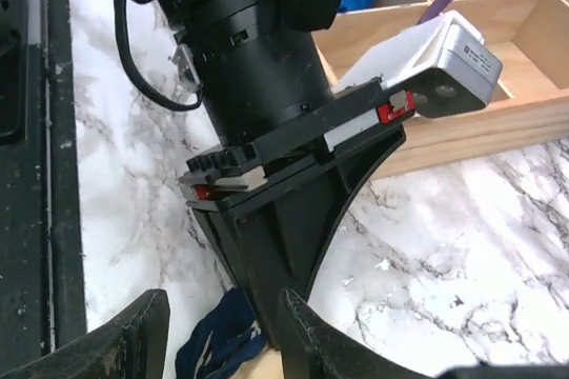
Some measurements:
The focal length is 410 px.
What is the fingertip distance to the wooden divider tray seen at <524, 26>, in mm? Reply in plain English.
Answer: From the fingertips, the distance to the wooden divider tray seen at <524, 26> comes to 376 mm.
